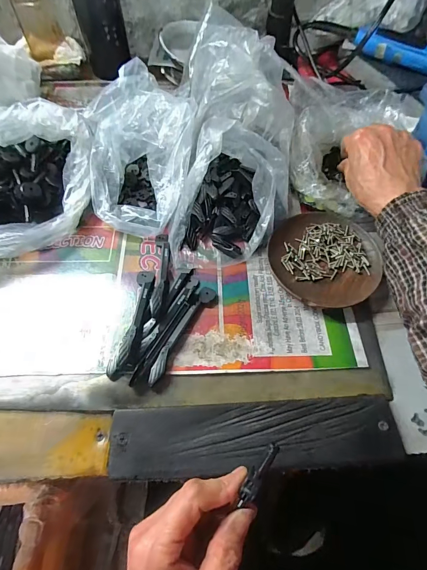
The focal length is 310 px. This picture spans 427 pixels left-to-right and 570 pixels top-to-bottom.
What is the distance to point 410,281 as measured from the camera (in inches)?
10.65

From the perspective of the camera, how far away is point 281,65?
375 millimetres

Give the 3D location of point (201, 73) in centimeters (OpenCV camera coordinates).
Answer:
(-1.4, -23.1, 34.2)

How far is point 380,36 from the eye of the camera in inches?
18.29

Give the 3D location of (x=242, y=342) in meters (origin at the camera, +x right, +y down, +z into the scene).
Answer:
(0.027, 0.054, 0.293)

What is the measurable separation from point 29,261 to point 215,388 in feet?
0.78

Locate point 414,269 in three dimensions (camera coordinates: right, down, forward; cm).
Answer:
(17.1, -1.3, 26.7)

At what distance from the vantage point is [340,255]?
0.33 metres

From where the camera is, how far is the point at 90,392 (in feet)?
0.87

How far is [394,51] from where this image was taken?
46.8cm

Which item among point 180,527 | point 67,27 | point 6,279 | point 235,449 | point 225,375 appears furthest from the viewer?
point 67,27

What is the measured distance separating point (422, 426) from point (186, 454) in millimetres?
197

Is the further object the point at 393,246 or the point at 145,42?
the point at 145,42

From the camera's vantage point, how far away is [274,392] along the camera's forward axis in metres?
0.27

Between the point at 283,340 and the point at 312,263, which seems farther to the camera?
the point at 312,263

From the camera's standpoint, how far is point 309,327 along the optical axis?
301 millimetres

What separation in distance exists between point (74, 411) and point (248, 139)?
30.1 cm

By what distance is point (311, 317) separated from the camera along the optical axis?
1.006 ft

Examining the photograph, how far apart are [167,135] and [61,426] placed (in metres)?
0.30

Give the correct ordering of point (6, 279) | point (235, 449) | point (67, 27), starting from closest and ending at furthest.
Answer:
point (235, 449), point (6, 279), point (67, 27)

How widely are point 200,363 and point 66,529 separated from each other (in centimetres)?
33.9

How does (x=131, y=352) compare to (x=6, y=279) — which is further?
(x=6, y=279)

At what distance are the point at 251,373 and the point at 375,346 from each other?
0.397ft
